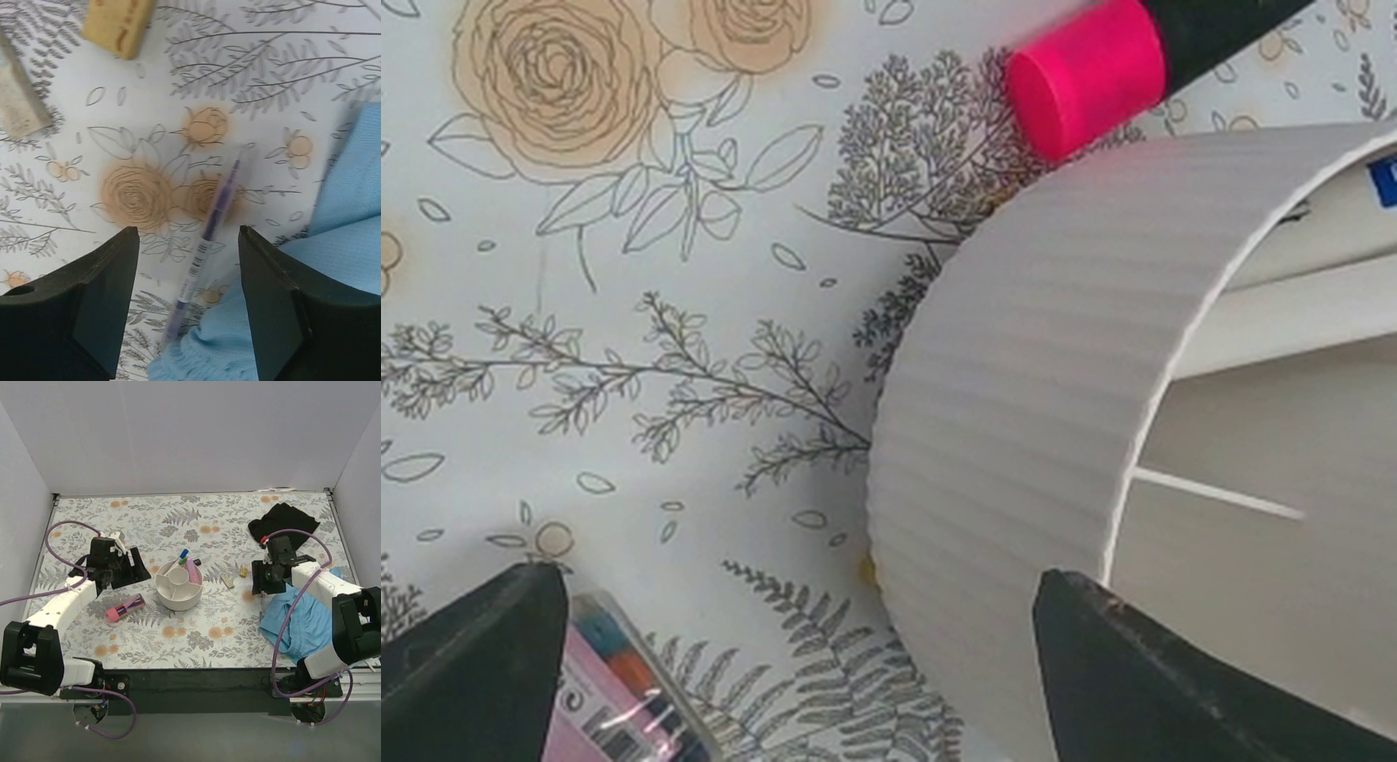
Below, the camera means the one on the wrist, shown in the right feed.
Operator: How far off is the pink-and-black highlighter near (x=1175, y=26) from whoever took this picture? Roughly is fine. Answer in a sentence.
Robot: The estimated depth of the pink-and-black highlighter near (x=1175, y=26) from the camera is 25 centimeters.
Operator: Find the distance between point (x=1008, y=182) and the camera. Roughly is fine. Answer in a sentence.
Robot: From the lens, point (x=1008, y=182) is about 26 centimeters away.
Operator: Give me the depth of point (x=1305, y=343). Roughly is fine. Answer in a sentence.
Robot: From where the picture was taken, point (x=1305, y=343) is about 19 centimeters away.
